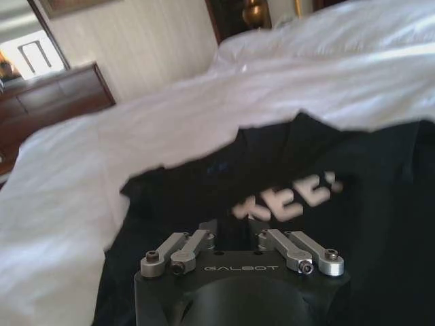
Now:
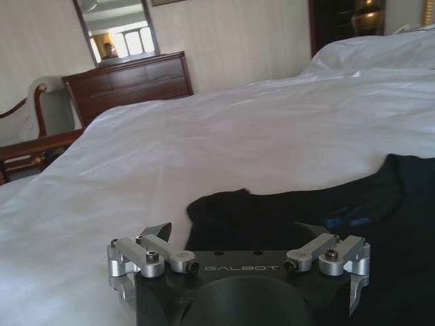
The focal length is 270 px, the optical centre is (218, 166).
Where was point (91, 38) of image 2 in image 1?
out of view
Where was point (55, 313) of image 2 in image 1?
[68, 249]
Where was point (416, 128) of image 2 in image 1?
[266, 106]
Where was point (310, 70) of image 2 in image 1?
[214, 67]
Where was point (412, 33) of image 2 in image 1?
[277, 30]
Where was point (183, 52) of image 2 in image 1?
[95, 63]
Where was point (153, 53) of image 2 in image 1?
[62, 68]
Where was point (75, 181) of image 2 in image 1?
[36, 195]
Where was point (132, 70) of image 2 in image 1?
[45, 89]
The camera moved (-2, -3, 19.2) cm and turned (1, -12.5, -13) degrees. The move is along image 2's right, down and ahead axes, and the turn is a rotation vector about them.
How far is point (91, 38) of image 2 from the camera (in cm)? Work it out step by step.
Match in image 1: out of view, so can't triangulate
Estimated depth ≈ 271.3 cm
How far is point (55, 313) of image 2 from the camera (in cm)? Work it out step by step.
Match in image 1: (68, 249)
Lens distortion: small
Corrected for the turn = (68, 249) rotated by (-1, 12.5, 13) degrees = (123, 220)
Disparity in y = 220 - 313 = -93 px
Pixels from centre = 220 - 166 = 54 px
Depth = (focal length · move down - pixels from centre · move ahead) / disparity = (270 · (-3) - 54 · 19.2) / (-93) = (-810 - 1036.8) / (-93) = -1846.8 / (-93) = 19.9 cm
